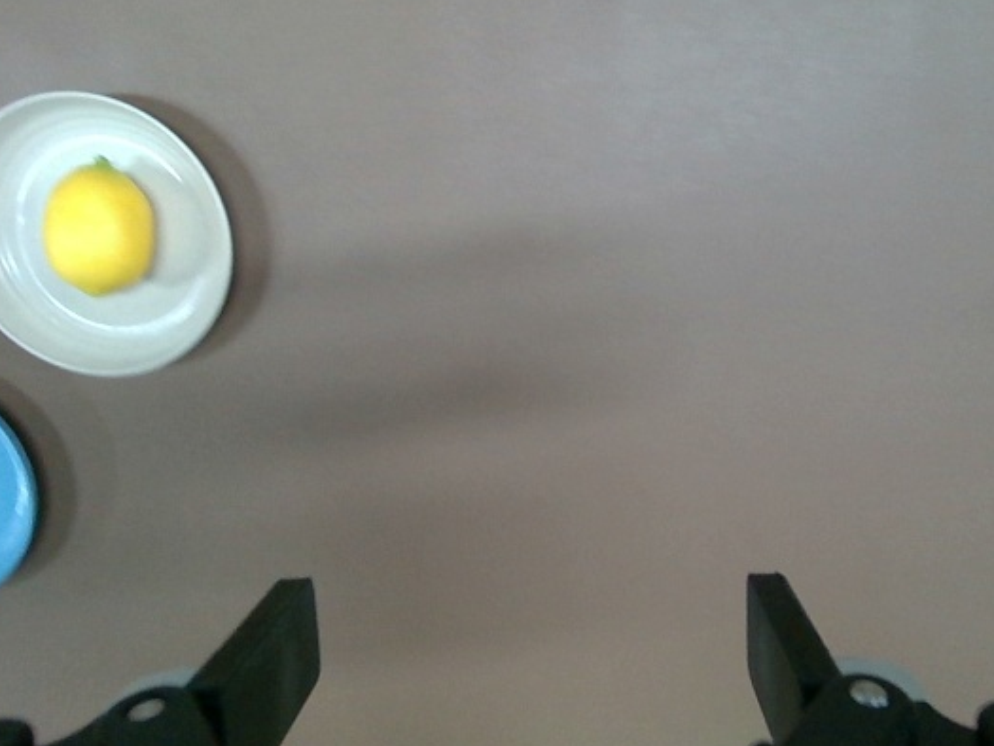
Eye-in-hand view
How much farther forward along the gripper's axis is the lemon than the fingertips?

32.2 cm.

How far laterally do the gripper fingers have to travel to be aligned with the lemon?

Left by 30.0 cm.

To line the tool tip up with the lemon, do you move up or down in the image?

Up.

